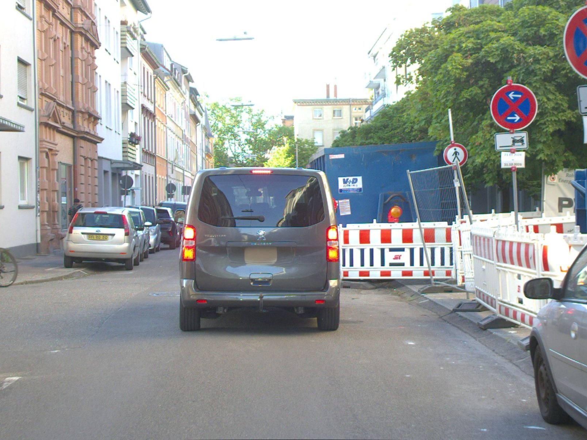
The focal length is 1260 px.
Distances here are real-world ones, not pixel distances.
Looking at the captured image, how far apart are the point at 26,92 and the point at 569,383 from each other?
29.0m

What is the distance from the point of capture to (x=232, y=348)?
515 inches

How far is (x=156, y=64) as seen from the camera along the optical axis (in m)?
76.0

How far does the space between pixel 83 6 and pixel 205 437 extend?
38.4 metres

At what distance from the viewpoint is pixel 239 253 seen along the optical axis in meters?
13.9

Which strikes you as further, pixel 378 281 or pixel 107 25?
pixel 107 25

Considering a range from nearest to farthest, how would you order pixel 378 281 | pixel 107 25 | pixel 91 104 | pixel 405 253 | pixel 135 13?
pixel 378 281, pixel 405 253, pixel 91 104, pixel 107 25, pixel 135 13

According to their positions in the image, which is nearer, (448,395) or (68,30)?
(448,395)

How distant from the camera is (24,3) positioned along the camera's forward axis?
115ft

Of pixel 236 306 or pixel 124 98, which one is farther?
pixel 124 98

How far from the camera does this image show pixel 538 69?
20795mm

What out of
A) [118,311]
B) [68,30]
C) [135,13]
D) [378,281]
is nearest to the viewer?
[118,311]

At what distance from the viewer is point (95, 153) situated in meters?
46.8

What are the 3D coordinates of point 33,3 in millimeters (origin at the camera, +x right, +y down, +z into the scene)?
(-7678, -6371, 37091)

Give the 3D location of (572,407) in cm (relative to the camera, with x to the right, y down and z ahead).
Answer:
(176, 118, 795)

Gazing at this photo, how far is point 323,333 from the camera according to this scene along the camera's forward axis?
1484 centimetres

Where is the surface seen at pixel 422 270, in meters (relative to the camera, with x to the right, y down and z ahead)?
(2.45, 0.96, 23.85)

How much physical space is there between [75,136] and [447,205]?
73.4ft

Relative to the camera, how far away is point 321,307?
13.6m

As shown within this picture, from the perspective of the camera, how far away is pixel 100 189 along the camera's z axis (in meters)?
47.8

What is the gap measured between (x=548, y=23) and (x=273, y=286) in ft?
31.5

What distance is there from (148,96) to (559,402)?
211 ft

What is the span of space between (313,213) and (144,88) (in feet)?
183
